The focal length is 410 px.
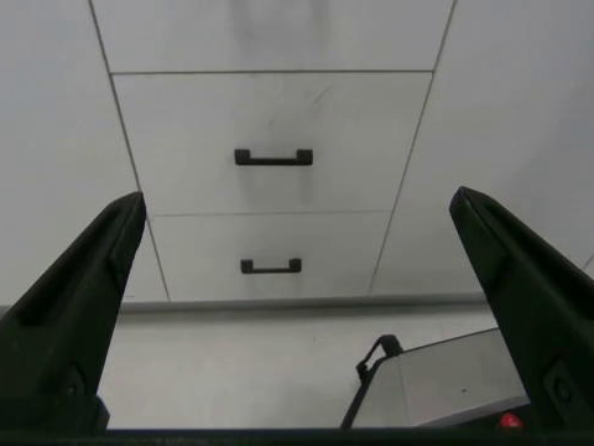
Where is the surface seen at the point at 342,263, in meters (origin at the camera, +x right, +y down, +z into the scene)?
(0.076, 0.070, 0.697)

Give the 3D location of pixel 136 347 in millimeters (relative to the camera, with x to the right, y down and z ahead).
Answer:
(-312, 243, 761)

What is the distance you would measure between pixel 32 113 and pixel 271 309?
555mm

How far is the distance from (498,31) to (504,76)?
0.057 meters

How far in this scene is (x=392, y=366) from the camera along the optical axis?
1.739 ft

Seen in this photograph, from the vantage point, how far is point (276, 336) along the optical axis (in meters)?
0.801

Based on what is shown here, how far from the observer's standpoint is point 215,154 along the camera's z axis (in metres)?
0.528

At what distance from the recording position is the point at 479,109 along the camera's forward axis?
0.525 m

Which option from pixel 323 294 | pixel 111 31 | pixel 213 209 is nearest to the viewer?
pixel 111 31

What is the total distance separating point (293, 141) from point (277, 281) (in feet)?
0.924

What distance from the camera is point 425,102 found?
51.1cm

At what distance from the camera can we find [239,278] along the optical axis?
69.6 cm

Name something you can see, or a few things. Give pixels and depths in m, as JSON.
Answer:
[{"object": "drawers", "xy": [274, 141], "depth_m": 0.526}]

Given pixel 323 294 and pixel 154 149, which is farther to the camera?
pixel 323 294

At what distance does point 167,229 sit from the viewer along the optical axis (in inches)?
23.88

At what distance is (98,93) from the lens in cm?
45.9

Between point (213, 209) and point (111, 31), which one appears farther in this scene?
point (213, 209)

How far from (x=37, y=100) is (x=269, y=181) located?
300mm
